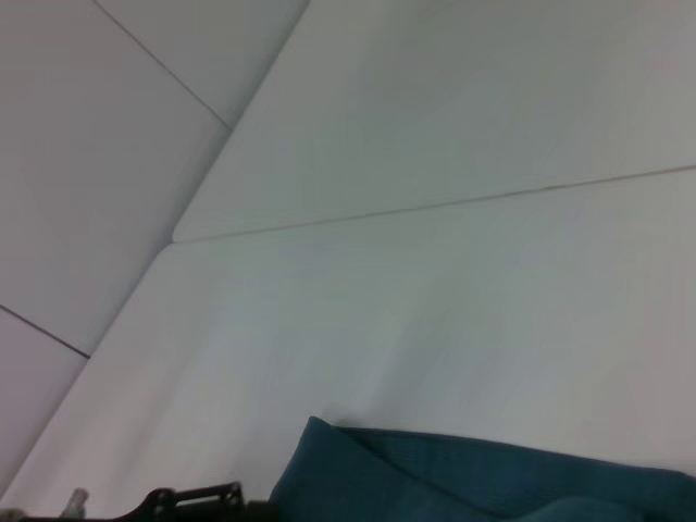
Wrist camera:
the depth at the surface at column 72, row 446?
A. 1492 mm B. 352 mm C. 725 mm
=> C. 725 mm
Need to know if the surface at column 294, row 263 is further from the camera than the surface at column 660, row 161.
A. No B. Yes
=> B. Yes
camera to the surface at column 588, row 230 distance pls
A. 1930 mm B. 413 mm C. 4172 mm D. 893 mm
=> B. 413 mm
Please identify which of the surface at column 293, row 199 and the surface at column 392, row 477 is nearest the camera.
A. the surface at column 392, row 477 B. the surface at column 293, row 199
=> A. the surface at column 392, row 477
